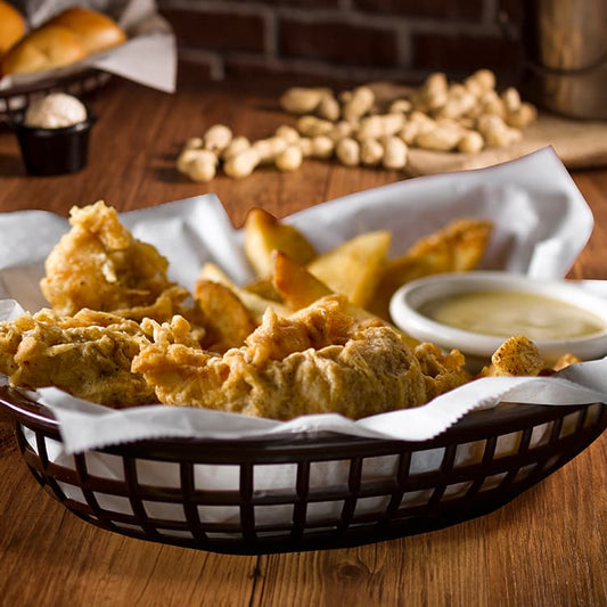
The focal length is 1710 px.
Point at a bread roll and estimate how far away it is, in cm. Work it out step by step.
Location: (90, 29)
Edges: (57, 15), (123, 41)
Size in the image = √((123 - 57)² + (41 - 15)²) = 71 px
True size ≈ 6.1 cm
Distance = focal length · true size / size in the image = 1710 · 6.1 / 71 = 146.9 cm
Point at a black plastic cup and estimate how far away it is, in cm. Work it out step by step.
Location: (55, 146)
Edges: (21, 149), (88, 144)
Size in the image = √((88 - 21)² + (149 - 144)²) = 67 px
True size ≈ 5.3 cm
Distance = focal length · true size / size in the image = 1710 · 5.3 / 67 = 135.3 cm
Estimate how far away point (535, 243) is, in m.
1.160
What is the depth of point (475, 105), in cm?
144.9
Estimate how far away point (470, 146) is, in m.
1.358
